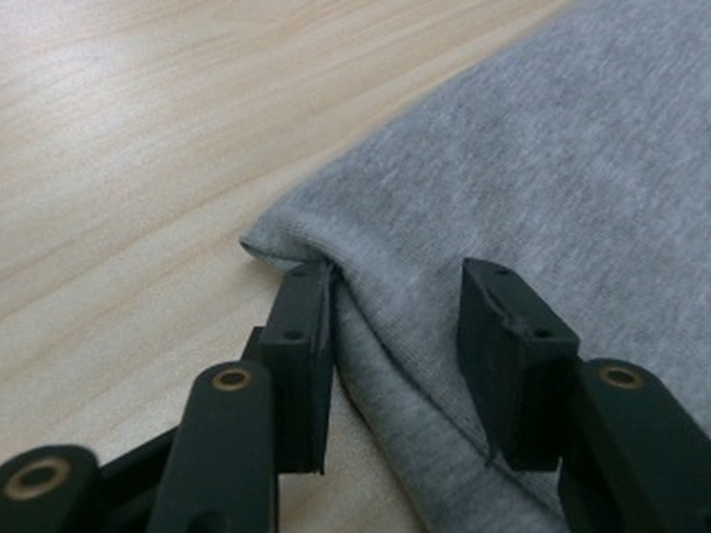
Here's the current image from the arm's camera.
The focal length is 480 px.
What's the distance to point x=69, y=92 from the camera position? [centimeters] Point x=69, y=92 sits about 14.3 centimeters away.
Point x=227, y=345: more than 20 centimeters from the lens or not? No
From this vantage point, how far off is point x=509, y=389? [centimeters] Around 7.4 centimeters.
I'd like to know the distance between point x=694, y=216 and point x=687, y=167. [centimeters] That's roughly 1.9 centimeters.
